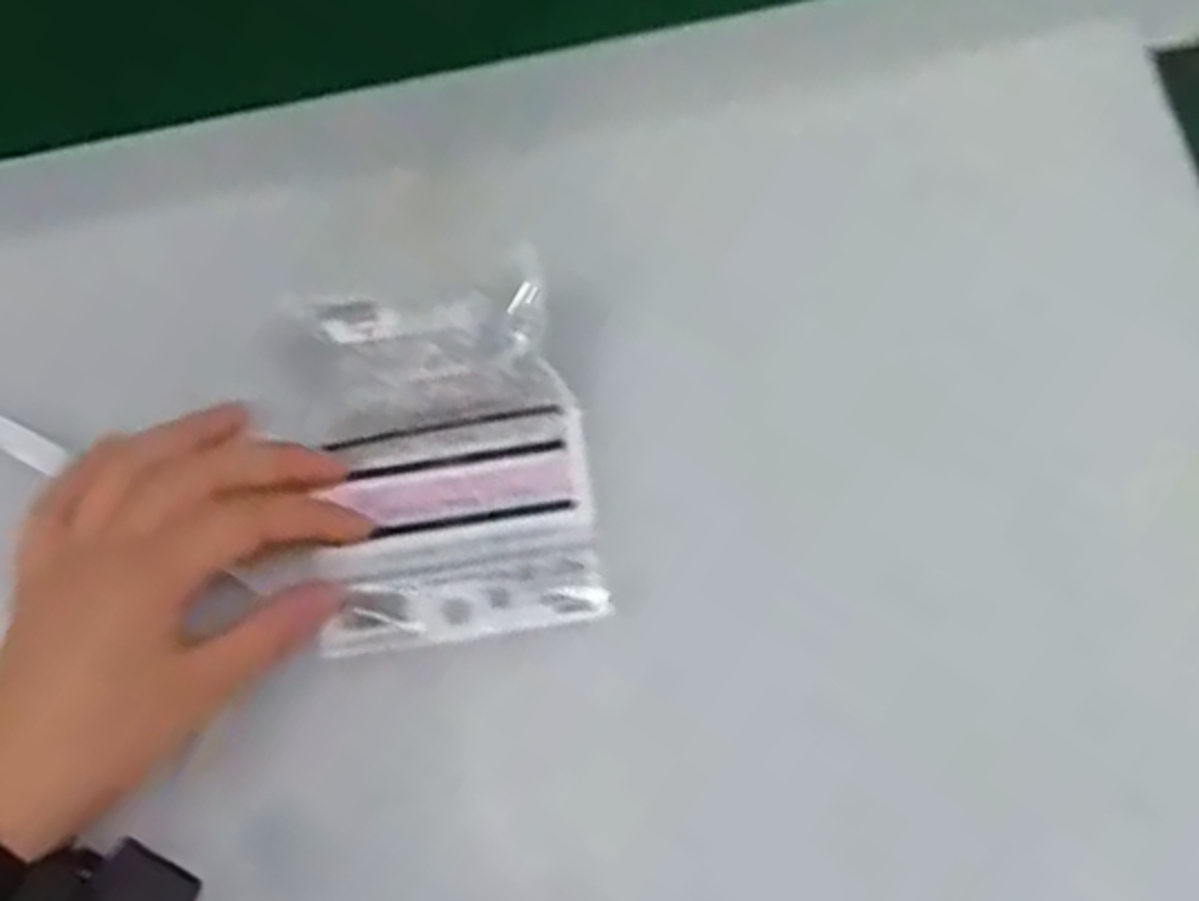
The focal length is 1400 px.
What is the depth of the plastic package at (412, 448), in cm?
46.9
